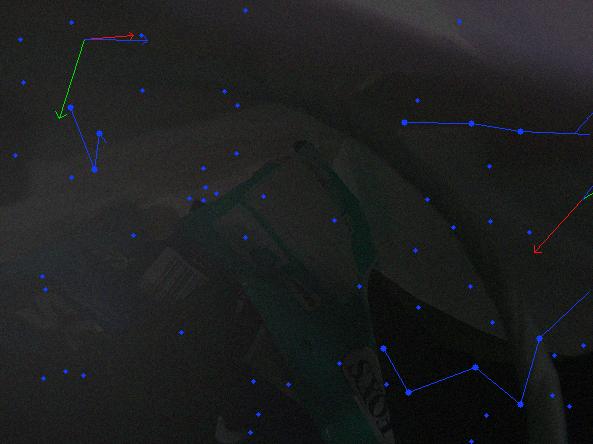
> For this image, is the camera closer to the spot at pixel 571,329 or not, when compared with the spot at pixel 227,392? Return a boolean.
False
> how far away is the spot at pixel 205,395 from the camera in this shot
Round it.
10 cm
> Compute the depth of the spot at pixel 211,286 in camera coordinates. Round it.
12 cm
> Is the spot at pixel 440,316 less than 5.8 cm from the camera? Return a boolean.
False
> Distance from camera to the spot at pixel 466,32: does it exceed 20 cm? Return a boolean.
True
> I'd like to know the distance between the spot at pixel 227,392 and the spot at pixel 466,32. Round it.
41 cm
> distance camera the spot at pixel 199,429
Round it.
10 cm
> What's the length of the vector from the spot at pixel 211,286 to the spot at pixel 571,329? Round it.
31 cm
